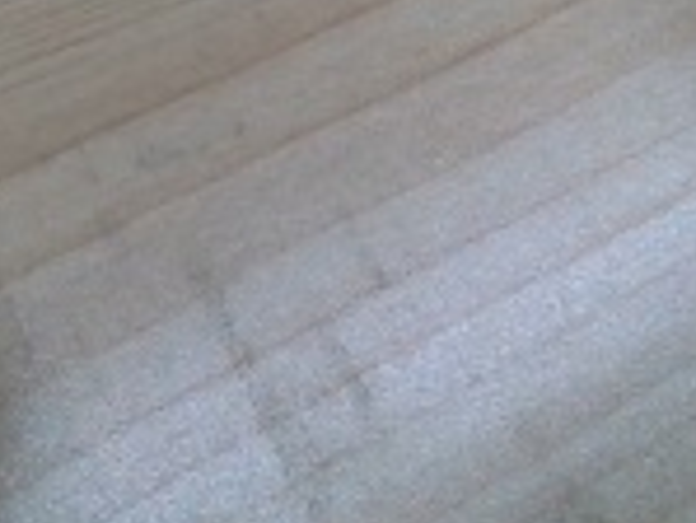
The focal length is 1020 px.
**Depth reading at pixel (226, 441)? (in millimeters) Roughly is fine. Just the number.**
99

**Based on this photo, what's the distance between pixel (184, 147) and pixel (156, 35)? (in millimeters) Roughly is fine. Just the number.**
16

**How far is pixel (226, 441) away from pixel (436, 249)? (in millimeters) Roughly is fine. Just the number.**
29

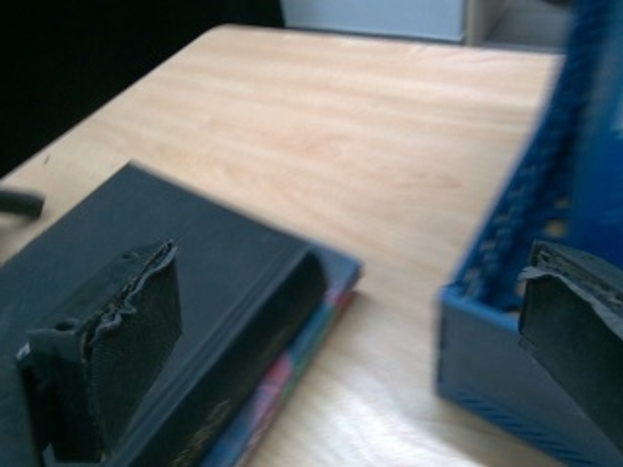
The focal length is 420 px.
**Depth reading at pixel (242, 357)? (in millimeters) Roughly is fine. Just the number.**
179

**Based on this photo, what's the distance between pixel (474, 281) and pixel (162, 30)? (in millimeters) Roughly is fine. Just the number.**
1613

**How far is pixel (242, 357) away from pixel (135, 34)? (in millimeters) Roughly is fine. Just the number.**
1544

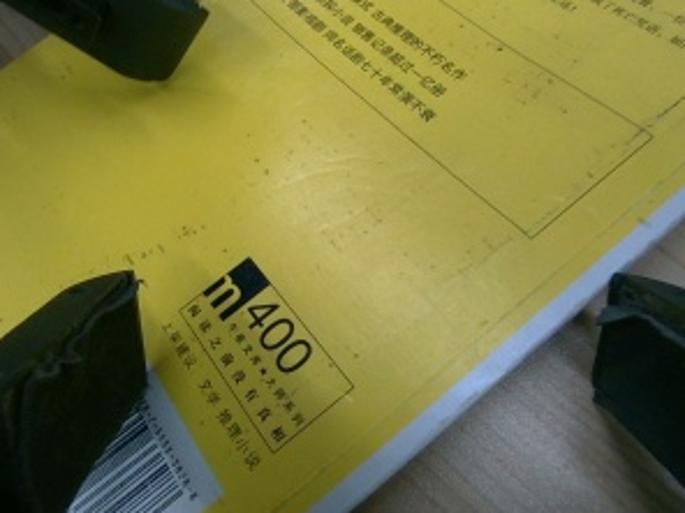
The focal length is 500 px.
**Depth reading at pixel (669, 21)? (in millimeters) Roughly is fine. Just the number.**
128

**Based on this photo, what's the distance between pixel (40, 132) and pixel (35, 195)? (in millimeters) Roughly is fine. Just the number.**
26

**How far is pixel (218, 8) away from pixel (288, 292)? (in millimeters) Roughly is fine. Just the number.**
109

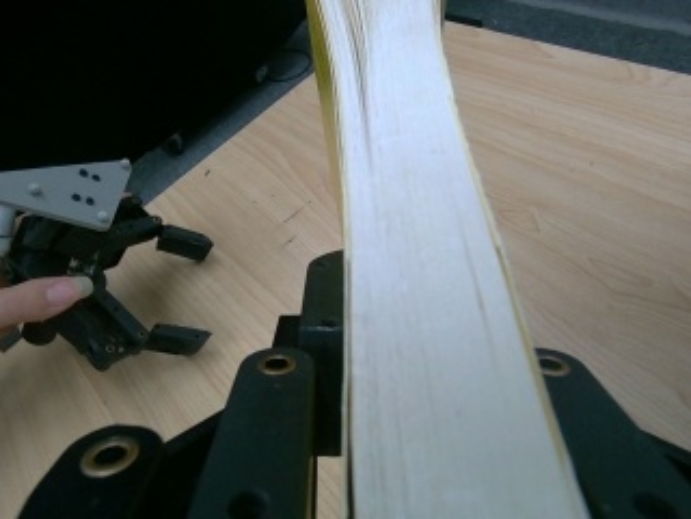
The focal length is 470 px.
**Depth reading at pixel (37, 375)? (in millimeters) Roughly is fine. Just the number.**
373

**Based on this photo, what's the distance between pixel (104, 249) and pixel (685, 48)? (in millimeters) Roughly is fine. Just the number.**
1442

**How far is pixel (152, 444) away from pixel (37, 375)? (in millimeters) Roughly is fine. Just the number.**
387

